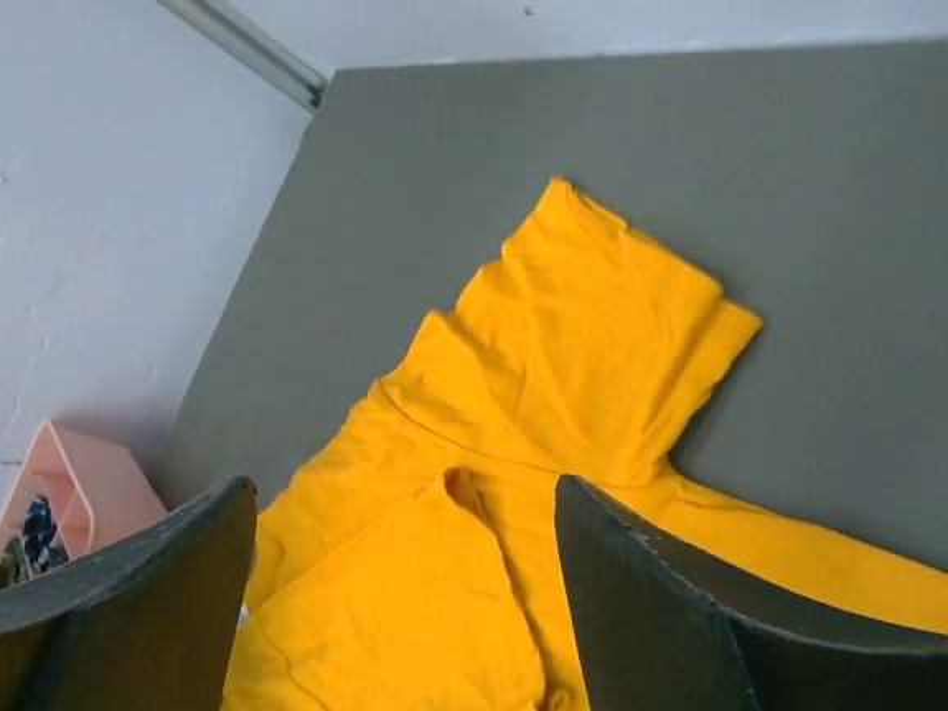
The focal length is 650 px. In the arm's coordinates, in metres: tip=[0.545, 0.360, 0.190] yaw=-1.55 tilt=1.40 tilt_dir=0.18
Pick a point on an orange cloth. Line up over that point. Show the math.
Orange cloth: at (404, 659)
Going straight down, the gripper lands at: (668, 584)
Error right in the picture ≈ -0.144 m
Error up in the picture ≈ -0.019 m
Picture right, in the arm's axes = (cos(yaw), sin(yaw)) = (cos(-1.55), sin(-1.55)) = (0.021, -1.000)
Picture up, in the arm's axes = (-sin(yaw), cos(yaw)) = (1.000, 0.021)
Move = error right × picture right + error up × picture up = -0.144 × (0.021, -1.000) + (-0.019) × (1.000, 0.021) = (-0.022, 0.144) m
Goal = tip + move = (0.545, 0.360) + (-0.022, 0.144) = (0.523, 0.504) m
Length of the move = √((-0.022)² + 0.144²) = 0.146 m
Lined up already (within 0.02 m)? 0.146 ≥ 0.02, so no
